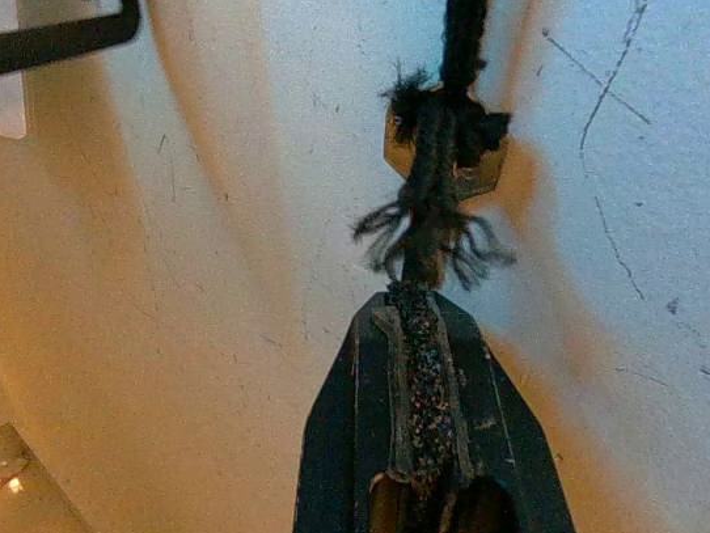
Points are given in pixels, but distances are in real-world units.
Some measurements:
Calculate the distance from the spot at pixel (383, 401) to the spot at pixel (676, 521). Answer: Around 0.07 metres.
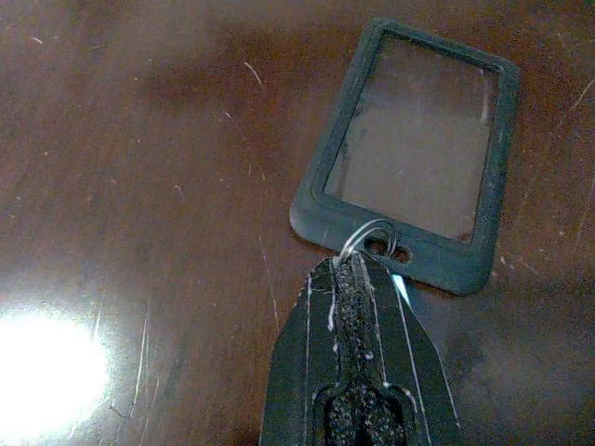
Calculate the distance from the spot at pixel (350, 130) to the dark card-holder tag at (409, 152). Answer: Around 0.02 metres.
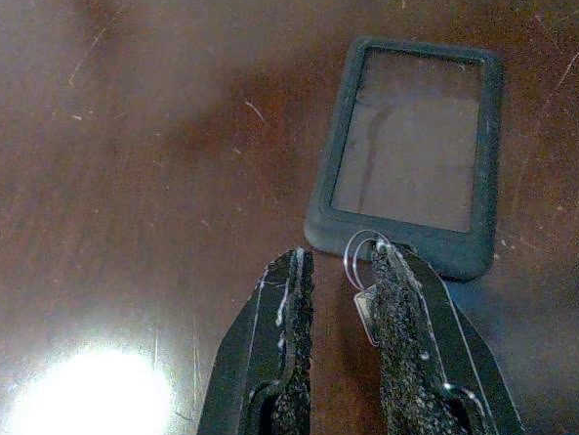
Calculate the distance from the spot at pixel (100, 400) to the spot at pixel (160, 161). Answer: Around 0.09 metres.
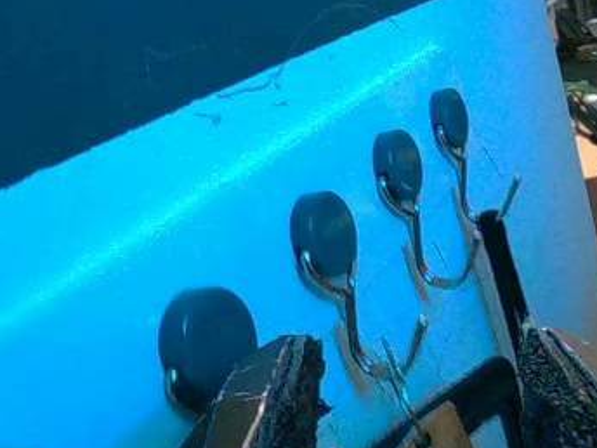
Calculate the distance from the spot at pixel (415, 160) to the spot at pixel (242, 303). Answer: Around 0.07 metres.
